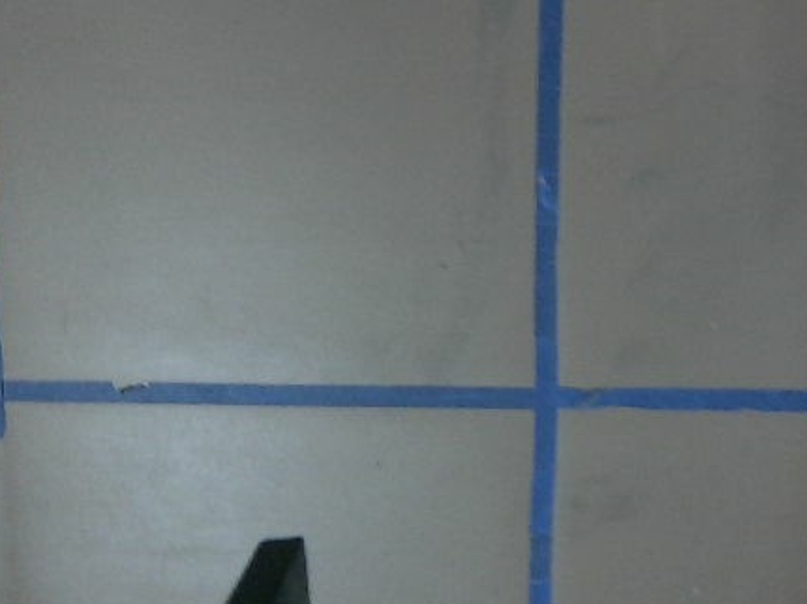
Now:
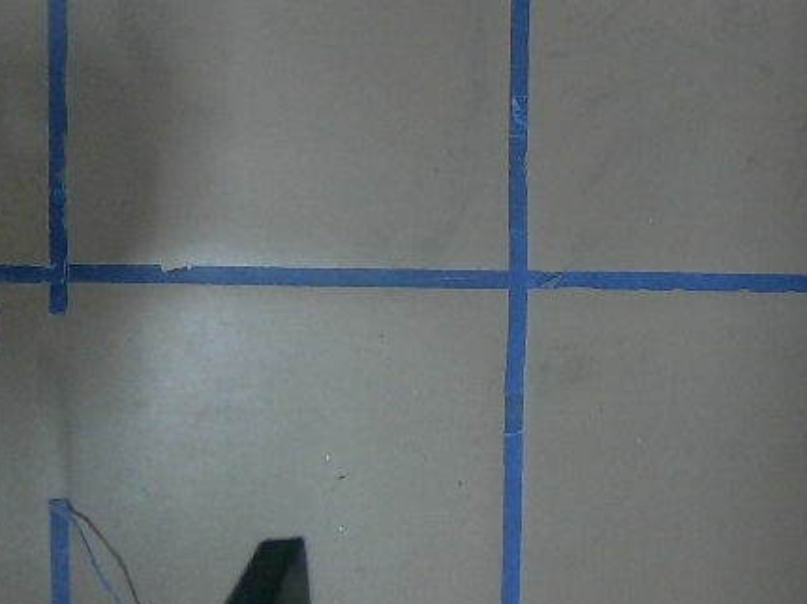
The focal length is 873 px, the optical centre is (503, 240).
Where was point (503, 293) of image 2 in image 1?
[528, 414]
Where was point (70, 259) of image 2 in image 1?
[5, 375]
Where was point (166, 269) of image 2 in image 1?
[118, 386]
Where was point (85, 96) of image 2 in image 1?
[13, 178]
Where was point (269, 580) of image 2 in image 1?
on the gripper
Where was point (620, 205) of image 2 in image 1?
[675, 307]
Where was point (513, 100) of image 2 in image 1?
[539, 177]
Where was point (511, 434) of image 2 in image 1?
[540, 583]
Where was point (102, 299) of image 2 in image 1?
[45, 421]
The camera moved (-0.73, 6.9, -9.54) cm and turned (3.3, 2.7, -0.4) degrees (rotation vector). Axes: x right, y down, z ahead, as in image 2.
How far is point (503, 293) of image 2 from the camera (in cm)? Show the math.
Match in image 1: (528, 414)
Lens distortion: small
Corrected for the turn = (528, 414) rotated by (-3.3, -2.7, 0.4) degrees = (485, 467)
Shift in y = 467 - 293 = 174 px
Pixels from centre = 467 - 240 = 227 px
Depth = (focal length * move down - pixels from centre * move ahead) / shift = (873 * 6.9 - 227 * (-9.54)) / 174 = (6023.7 - (-2165.58)) / 174 = 8189.28 / 174 = 47.1 cm
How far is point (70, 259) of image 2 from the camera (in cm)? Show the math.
Match in image 1: (5, 375)
Lens distortion: small
Corrected for the turn = (5, 375) rotated by (-3.3, -2.7, 0.4) degrees = (-58, 428)
Shift in y = 428 - 259 = 169 px
Pixels from centre = 428 - 240 = 188 px
Depth = (focal length * move down - pixels from centre * move ahead) / shift = (873 * 6.9 - 188 * (-9.54)) / 169 = (6023.7 - (-1793.52)) / 169 = 7817.22 / 169 = 46.3 cm
